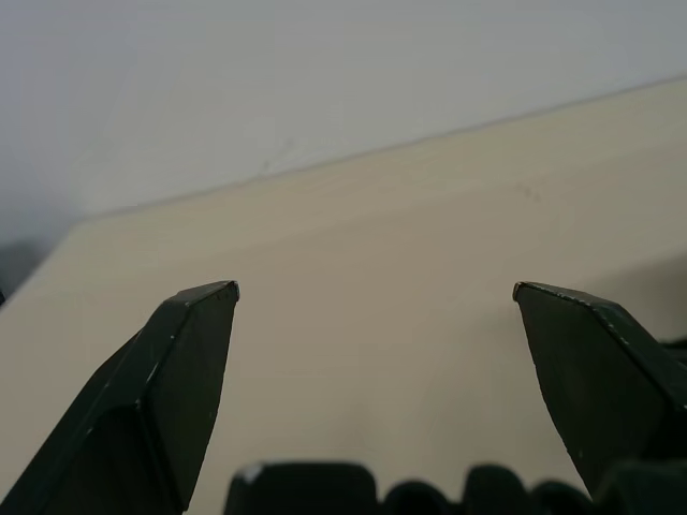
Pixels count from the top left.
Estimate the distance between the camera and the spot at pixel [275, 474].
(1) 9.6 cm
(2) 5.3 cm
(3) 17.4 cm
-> 2
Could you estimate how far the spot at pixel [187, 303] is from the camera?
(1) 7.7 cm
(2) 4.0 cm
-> 1
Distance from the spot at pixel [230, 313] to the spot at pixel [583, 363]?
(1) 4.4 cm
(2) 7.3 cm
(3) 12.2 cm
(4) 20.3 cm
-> 2
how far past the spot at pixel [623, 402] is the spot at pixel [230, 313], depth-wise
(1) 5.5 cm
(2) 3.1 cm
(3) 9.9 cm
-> 2
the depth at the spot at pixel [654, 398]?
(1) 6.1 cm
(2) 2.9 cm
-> 1
